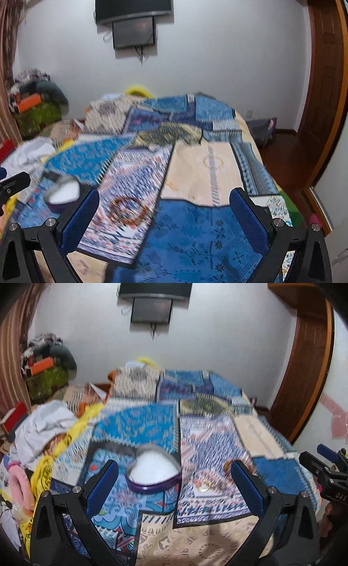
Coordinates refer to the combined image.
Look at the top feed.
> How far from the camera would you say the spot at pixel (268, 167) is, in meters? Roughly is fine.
Approximately 1.29 m.
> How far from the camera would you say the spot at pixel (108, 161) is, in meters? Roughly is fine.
Approximately 0.39 m.
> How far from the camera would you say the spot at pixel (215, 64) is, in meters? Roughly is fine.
Approximately 1.37 m.
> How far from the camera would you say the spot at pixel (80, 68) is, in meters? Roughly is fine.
Approximately 1.32 m.
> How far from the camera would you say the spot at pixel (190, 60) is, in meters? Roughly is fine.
Approximately 1.35 m.
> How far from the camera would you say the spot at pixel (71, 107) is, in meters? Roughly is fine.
Approximately 1.54 m.
